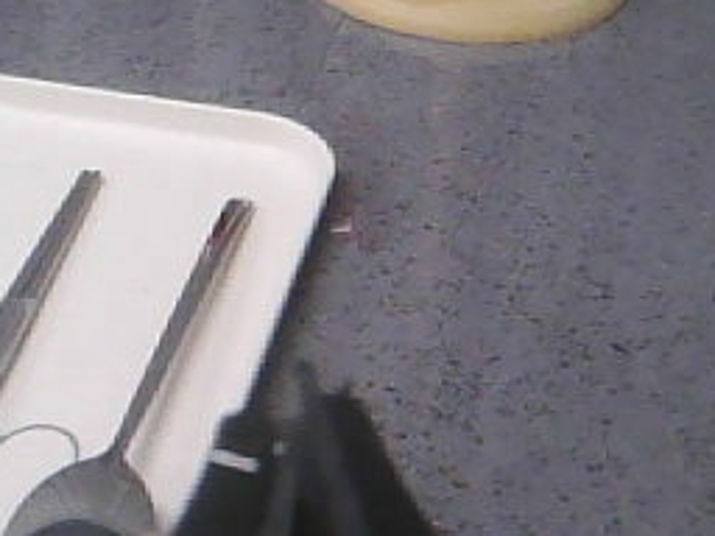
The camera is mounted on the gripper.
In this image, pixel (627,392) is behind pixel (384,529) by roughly 0.308 meters.
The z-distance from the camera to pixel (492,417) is 0.389 meters.
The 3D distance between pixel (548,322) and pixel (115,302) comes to 0.131 meters.
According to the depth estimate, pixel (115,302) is 0.417 meters from the camera.
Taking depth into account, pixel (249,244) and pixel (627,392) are 0.126 meters apart.
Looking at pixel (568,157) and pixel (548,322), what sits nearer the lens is pixel (548,322).
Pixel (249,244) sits 0.444 meters from the camera.
